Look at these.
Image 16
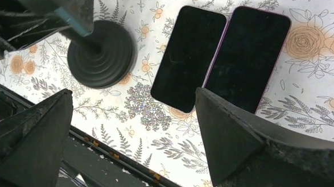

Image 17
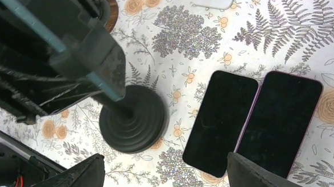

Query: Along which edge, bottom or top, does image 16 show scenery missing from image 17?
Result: bottom
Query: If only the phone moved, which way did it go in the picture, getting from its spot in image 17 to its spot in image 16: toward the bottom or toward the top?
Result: toward the top
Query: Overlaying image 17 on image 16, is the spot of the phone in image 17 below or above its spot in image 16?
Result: below
